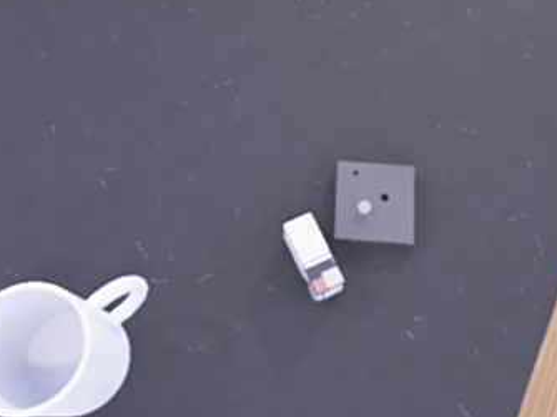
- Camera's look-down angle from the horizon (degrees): 72
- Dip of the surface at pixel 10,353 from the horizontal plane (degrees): 90
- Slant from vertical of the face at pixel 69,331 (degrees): 90
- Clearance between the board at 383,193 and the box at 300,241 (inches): 0.4
